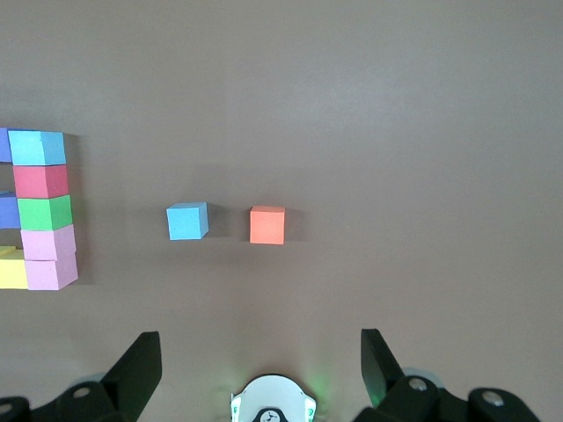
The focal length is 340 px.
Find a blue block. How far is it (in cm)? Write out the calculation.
Pixel: (188, 224)
Endpoints: (168, 222), (206, 220)
Size in the image = sqrt((206 - 168)^2 + (222 - 220)^2) = 38 px
True size ≈ 7.0 cm
Distance from the camera = focal length * true size / size in the image = 340 * 7.0 / 38 = 62.6 cm
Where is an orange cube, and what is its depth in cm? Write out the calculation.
Pixel: (266, 219)
Endpoints: (266, 243), (267, 207)
Size in the image = sqrt((267 - 266)^2 + (243 - 207)^2) = 36 px
True size ≈ 6.8 cm
Distance from the camera = focal length * true size / size in the image = 340 * 6.8 / 36 = 64.2 cm
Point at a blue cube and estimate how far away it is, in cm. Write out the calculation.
Pixel: (9, 201)
Endpoints: (10, 192), (10, 228)
Size in the image = 228 - 192 = 36 px
True size ≈ 6.7 cm
Distance from the camera = focal length * true size / size in the image = 340 * 6.7 / 36 = 63.3 cm
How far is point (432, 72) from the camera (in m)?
0.614
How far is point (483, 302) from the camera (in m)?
0.702
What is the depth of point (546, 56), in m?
0.604
